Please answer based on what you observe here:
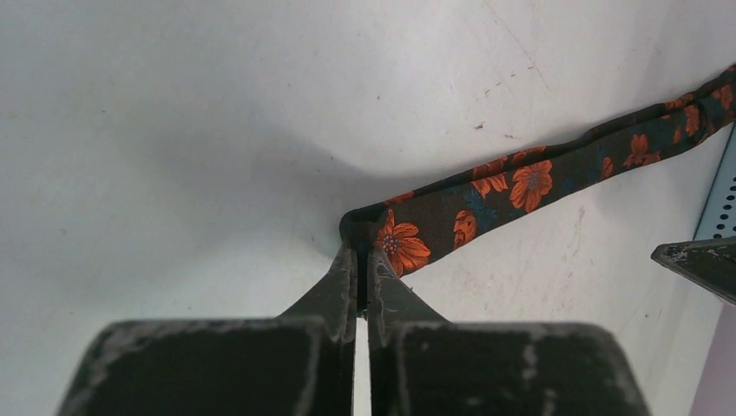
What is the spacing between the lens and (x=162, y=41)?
123 mm

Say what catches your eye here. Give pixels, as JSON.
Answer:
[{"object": "tie", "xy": [521, 182]}]

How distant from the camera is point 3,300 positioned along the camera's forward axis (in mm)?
109

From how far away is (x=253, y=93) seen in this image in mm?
143

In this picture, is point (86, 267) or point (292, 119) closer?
point (86, 267)

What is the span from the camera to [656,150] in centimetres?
34.6

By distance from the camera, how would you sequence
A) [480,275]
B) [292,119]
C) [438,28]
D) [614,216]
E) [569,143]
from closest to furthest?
[292,119] < [438,28] < [480,275] < [569,143] < [614,216]

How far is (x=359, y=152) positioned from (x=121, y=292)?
4.29 inches

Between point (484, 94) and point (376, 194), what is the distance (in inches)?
3.78

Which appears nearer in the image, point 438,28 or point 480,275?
point 438,28

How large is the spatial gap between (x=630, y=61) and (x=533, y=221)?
18.9 cm

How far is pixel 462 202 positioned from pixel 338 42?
10.4cm

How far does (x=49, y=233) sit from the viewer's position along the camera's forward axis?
0.113 m

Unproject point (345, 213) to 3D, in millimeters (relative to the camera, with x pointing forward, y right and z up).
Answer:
(175, -12, -2)

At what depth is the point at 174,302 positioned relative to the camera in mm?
137

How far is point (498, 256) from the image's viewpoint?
0.252m

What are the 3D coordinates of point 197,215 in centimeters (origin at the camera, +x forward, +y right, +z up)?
(13.7, -6.4, -0.2)

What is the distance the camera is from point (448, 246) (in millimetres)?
202
